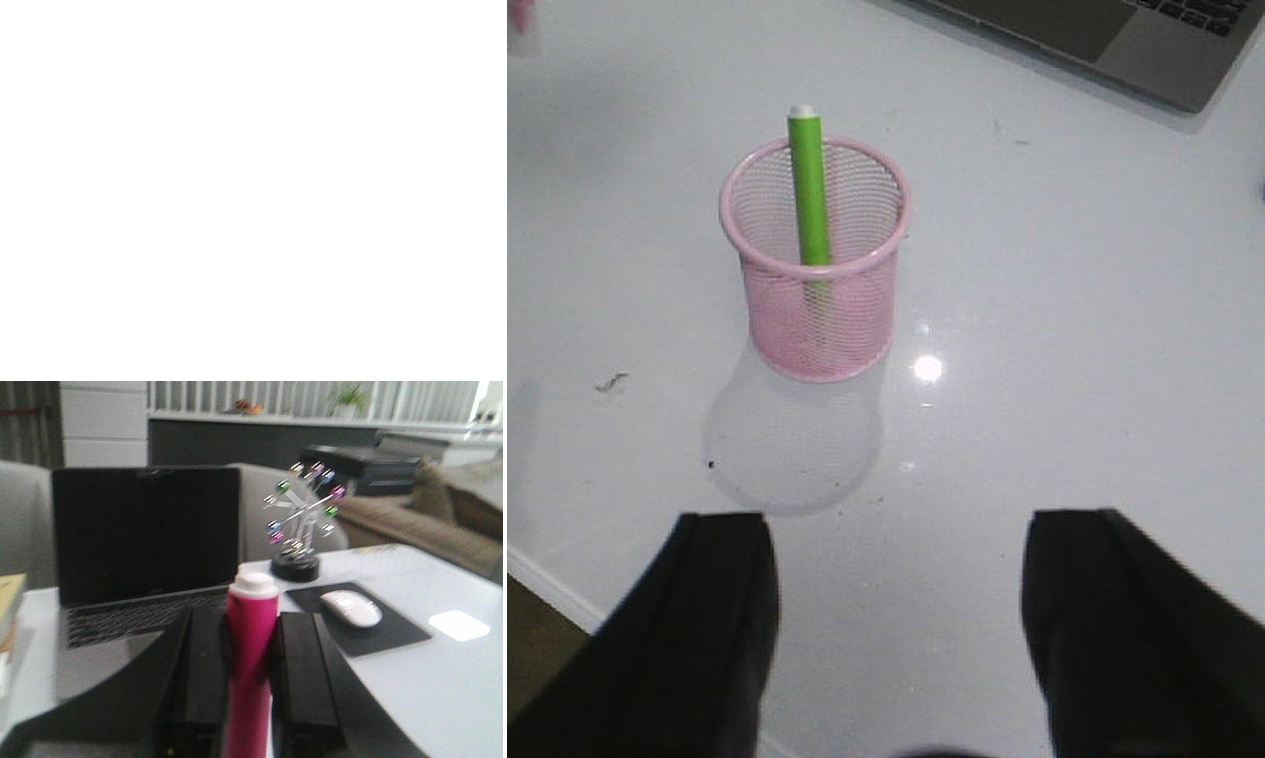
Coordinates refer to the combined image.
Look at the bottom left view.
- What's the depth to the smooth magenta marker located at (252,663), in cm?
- 10.7 centimetres
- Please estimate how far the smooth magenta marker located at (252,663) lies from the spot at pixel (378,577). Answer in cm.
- 75.2 centimetres
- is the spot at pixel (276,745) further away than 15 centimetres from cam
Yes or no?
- No
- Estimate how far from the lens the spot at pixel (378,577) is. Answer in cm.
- 81.1 centimetres
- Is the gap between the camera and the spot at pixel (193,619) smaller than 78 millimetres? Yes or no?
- No
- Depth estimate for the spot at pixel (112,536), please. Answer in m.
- 0.607 metres
